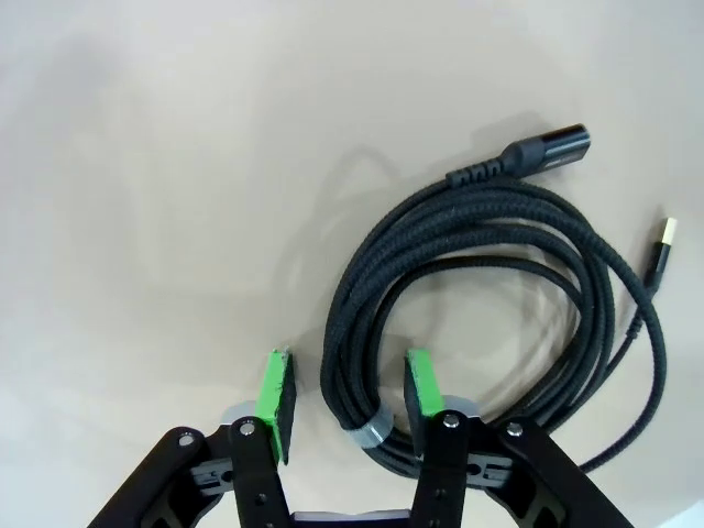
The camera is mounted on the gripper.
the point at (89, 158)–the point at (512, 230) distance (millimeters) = 164
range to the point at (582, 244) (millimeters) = 132
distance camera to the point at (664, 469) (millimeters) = 189
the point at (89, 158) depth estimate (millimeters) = 130
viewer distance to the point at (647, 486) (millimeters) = 192
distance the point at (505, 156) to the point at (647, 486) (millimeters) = 253
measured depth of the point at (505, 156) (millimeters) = 129
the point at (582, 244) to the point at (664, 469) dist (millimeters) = 207
